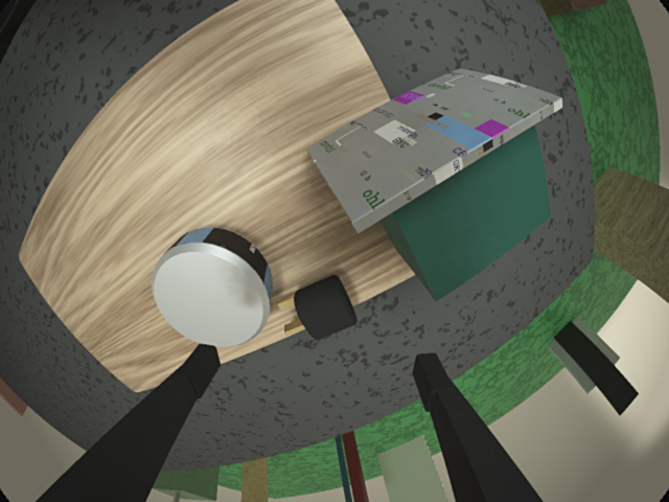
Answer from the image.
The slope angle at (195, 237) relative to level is 90°.
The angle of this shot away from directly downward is 27°.
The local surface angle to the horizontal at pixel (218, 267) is 0°.
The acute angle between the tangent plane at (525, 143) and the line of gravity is 90°.
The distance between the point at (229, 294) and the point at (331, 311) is 7 cm.
